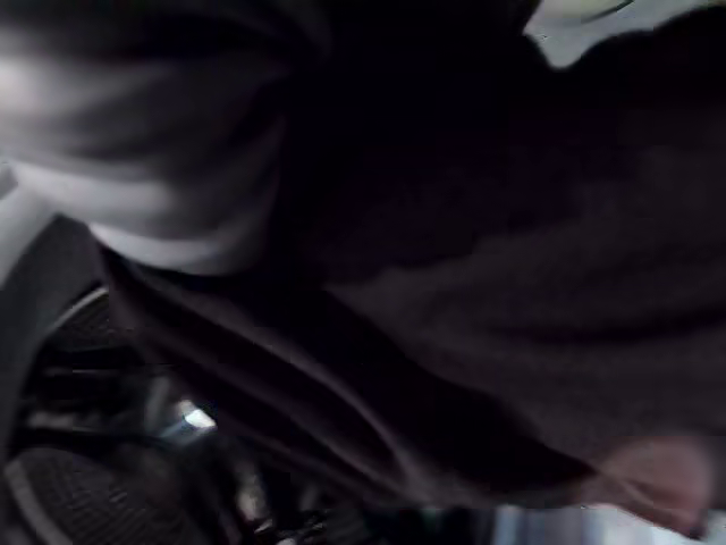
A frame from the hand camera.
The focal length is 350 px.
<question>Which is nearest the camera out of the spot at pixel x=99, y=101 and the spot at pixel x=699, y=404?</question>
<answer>the spot at pixel x=99, y=101</answer>
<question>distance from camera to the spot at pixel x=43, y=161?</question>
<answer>6.1 cm</answer>
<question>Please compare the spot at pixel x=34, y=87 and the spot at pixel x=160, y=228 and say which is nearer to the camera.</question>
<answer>the spot at pixel x=34, y=87</answer>
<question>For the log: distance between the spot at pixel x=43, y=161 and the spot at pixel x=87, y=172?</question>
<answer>0.7 cm</answer>
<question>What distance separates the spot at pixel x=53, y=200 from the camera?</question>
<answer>7.0 cm</answer>
